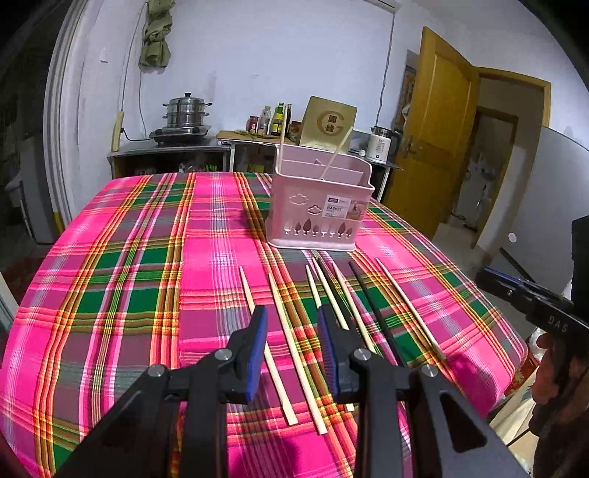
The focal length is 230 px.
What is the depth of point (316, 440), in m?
0.127
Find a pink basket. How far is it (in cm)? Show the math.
Pixel: (313, 213)
Opposite edges: (270, 193), (366, 209)
Span in the image = √((366 − 270)² + (209 − 193)²) = 97 px
Physical span ≈ 14.1 cm
Distance = focal length × physical span / span in the image = 230 × 14.1 / 97 = 33.4 cm
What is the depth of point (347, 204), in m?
0.312
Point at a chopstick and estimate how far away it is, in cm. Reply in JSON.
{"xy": [313, 409], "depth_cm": 15.0}
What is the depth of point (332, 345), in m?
0.082
